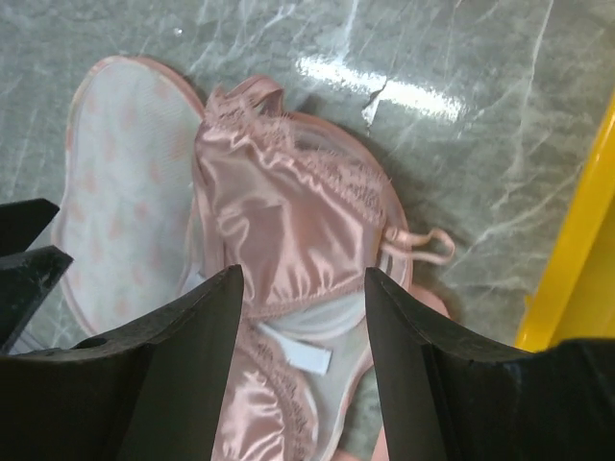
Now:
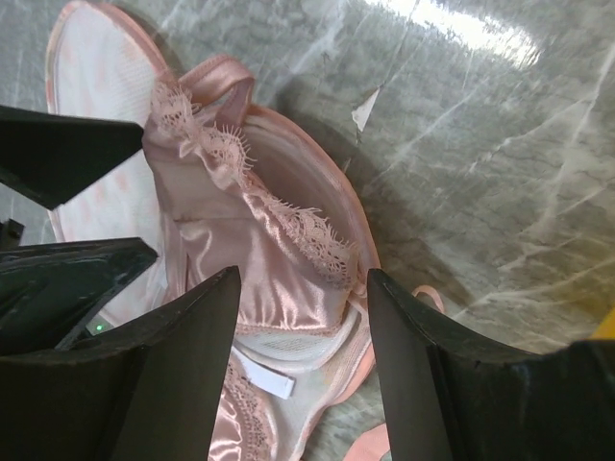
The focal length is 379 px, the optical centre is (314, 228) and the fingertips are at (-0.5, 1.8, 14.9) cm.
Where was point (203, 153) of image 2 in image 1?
[253, 139]
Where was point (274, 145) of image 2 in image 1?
[304, 139]
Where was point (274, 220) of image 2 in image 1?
[317, 178]
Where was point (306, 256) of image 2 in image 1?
[346, 201]
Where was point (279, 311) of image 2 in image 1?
[315, 279]
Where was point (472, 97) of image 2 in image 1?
[451, 86]
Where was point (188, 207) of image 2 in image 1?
[229, 202]
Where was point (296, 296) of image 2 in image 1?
[333, 253]
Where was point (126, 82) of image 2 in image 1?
[155, 117]
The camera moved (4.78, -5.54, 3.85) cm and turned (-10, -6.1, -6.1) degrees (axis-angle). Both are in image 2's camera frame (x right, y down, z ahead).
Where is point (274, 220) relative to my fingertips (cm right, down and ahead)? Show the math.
In image 1: (317, 178)
Lens distortion: small
Corrected for the turn = (317, 178) rotated by (10, 6.1, 6.1) degrees = (368, 111)
Disparity in y = 111 − 220 = -109 px
Pixels from centre = 111 − 228 = -117 px
Depth = (focal length × move down − pixels from centre × move ahead) / disparity = (379 × (-5.54) − (-117) × 3.85) / (-109) = (-2099.66 − (-450.45)) / (-109) = -1649.21 / (-109) = 15.1 cm
Right of the camera = (x − centre x) × depth / focal length = (274 − 314) × 15.1 / 379 = -1.6 cm
Down from the camera = (y − centre y) × depth / focal length = (220 − 228) × 15.1 / 379 = -0.3 cm
Offset = (right, down, depth) − fingertips = (-1.6, -0.3, 15.1) − (-0.5, 1.8, 14.9) = (-1.1, -2.1, 0.2) cm
Between the fingers? no
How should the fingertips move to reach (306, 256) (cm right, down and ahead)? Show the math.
In image 1: (346, 201)
Lens distortion: small
Corrected for the turn = (346, 201) rotated by (10, 6.1, 6.1) degrees = (395, 138)
Disparity in y = 138 − 256 = -118 px
Pixels from centre = 138 − 228 = -90 px
Depth = (focal length × move down − pixels from centre × move ahead) / disparity = (379 × (-5.54) − (-90) × 3.85) / (-118) = (-2099.66 − (-346.5)) / (-118) = -1753.16 / (-118) = 14.9 cm
Right of the camera = (x − centre x) × depth / focal length = (306 − 314) × 14.9 / 379 = -0.3 cm
Down from the camera = (y − centre y) × depth / focal length = (256 − 228) × 14.9 / 379 = 1.1 cm
Offset = (right, down, depth) − fingertips = (-0.3, 1.1, 14.9) − (-0.5, 1.8, 14.9) = (0.2, -0.7, 0.0) cm
Between the fingers? yes
